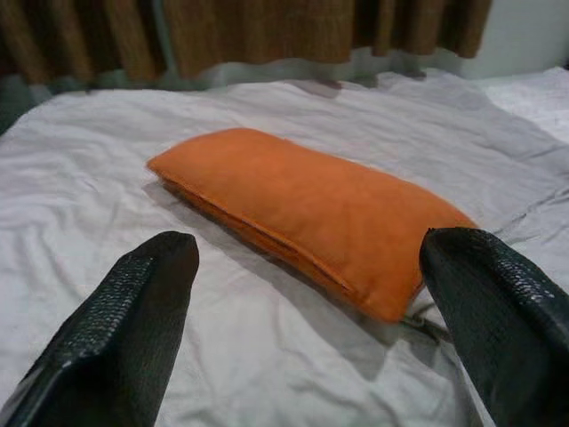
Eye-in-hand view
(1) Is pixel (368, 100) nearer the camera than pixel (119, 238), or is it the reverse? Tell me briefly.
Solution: It's pixel (119, 238).
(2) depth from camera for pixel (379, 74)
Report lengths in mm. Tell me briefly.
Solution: 1098 mm, roughly.
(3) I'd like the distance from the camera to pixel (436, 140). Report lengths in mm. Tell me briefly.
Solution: 798 mm from the camera.
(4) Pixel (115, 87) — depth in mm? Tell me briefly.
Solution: 993 mm, roughly.
